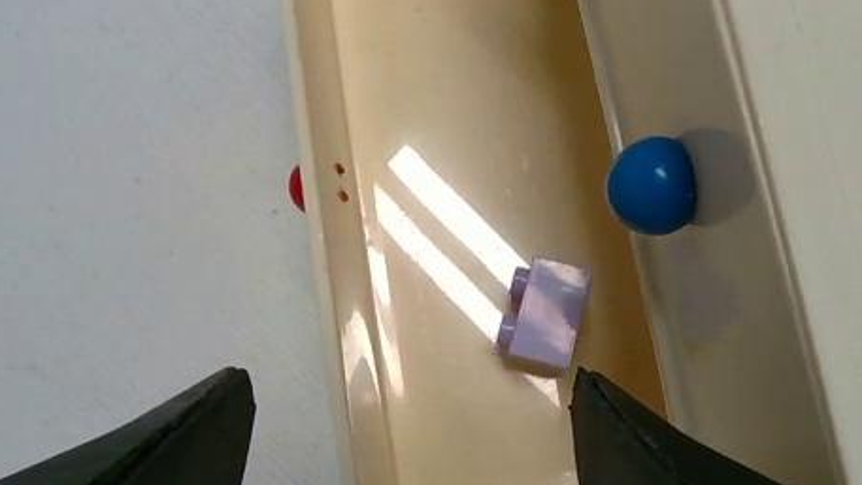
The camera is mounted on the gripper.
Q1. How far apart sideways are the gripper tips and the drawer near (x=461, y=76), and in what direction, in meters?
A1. 0.012m to the right

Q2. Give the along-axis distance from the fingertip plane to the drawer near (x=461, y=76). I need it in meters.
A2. 0.151m

